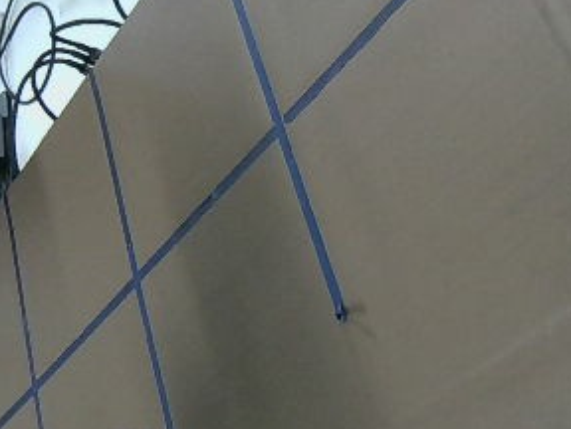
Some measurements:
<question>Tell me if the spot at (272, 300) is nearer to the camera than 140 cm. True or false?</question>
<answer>True.</answer>
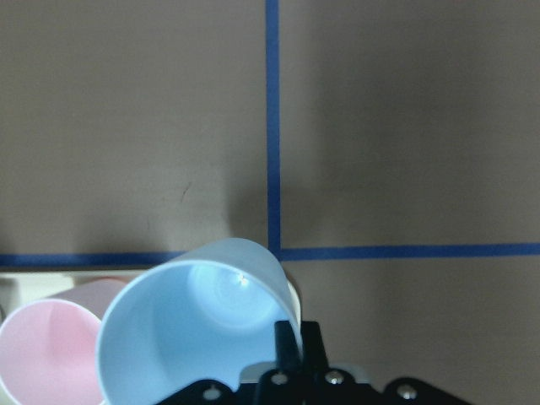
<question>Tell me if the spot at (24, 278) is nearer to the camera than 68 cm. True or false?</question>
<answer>True.</answer>
